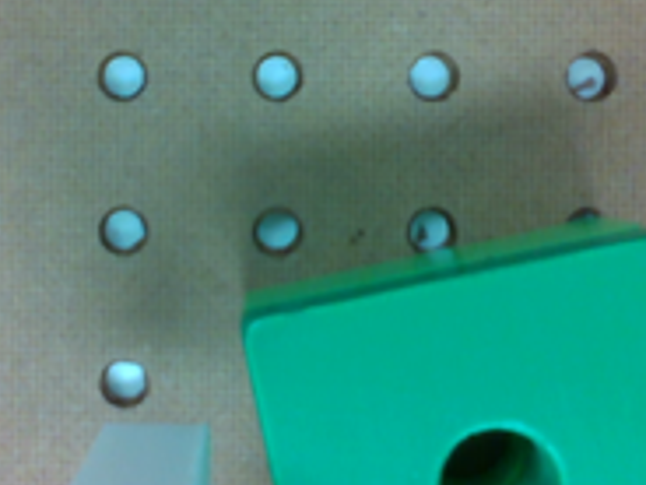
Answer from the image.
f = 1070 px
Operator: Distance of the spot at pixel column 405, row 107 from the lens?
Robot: 0.175 metres
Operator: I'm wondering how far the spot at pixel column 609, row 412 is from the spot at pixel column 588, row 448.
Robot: 0.006 metres
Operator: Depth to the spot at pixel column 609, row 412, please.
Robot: 0.150 metres
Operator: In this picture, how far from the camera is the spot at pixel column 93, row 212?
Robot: 0.174 metres
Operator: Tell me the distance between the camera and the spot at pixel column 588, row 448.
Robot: 0.150 metres
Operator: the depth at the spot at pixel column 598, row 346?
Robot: 0.149 metres
